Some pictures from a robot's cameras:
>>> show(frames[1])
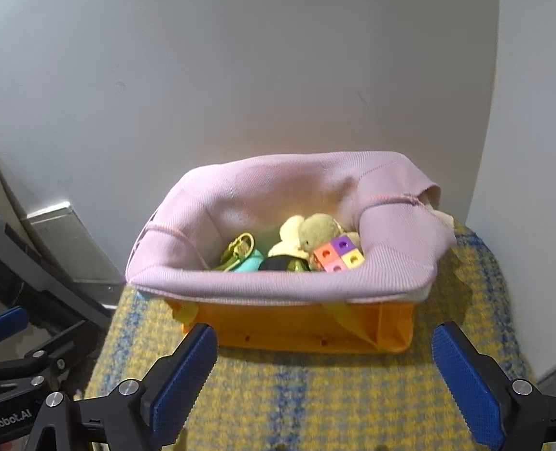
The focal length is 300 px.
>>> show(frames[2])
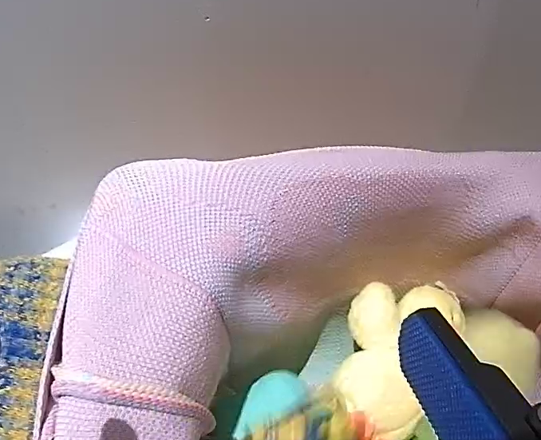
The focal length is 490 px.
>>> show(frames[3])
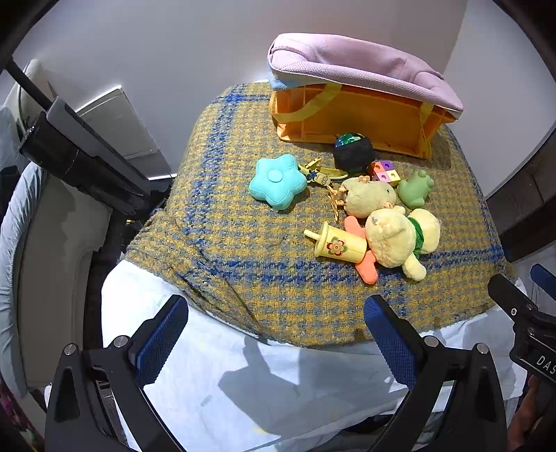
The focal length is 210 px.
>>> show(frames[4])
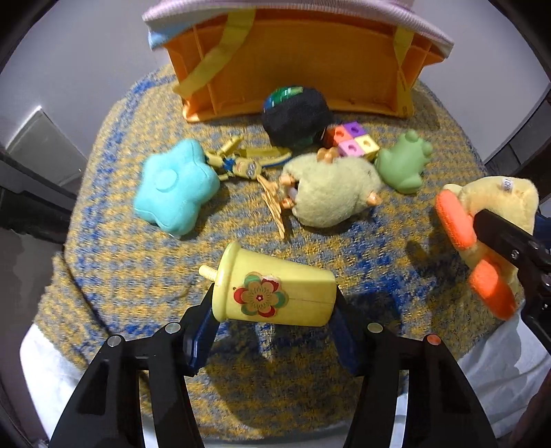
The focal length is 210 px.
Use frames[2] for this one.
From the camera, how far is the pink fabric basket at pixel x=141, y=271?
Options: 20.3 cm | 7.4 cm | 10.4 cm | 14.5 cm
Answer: 20.3 cm
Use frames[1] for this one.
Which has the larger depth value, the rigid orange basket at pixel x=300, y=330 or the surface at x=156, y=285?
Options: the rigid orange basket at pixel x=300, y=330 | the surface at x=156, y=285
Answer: the rigid orange basket at pixel x=300, y=330
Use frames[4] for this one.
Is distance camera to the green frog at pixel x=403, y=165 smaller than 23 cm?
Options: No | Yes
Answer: Yes
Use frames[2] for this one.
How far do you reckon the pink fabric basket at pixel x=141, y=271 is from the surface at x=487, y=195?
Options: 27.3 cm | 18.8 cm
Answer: 18.8 cm
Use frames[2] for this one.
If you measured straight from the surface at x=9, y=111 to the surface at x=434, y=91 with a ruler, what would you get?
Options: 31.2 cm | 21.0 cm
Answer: 31.2 cm
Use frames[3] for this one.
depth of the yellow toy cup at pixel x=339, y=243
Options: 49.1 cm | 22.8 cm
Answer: 22.8 cm
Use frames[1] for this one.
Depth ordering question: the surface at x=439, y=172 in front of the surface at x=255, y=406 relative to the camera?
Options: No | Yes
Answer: No
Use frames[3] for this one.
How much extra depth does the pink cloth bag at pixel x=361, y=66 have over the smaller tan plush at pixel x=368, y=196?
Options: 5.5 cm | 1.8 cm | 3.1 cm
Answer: 5.5 cm
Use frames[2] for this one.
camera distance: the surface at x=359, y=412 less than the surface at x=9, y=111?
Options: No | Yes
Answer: Yes
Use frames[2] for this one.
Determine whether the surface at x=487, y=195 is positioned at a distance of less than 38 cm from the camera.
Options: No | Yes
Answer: Yes
